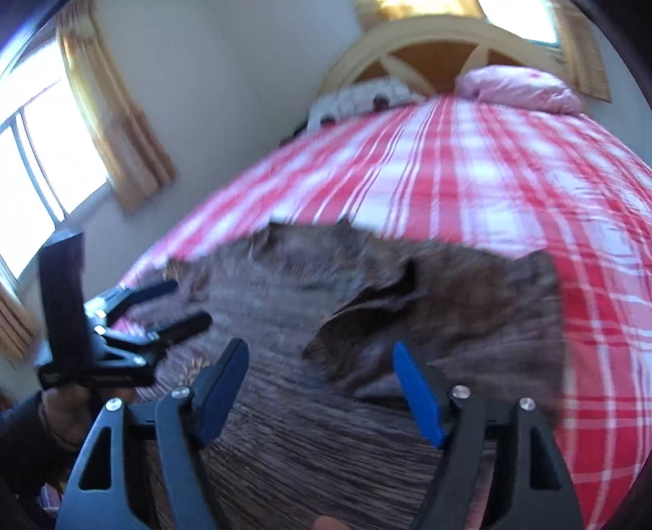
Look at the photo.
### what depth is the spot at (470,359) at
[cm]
It's 13.5 centimeters away.

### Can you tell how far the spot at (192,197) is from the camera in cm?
Looks like 142.5 centimeters.

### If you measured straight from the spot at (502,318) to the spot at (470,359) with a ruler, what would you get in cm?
4.2 centimeters

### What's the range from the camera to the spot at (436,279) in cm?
Depth: 17.9 centimeters.

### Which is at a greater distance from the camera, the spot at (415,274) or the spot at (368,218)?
I'd go with the spot at (368,218).

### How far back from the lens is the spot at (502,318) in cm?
It's about 14.3 centimeters away.

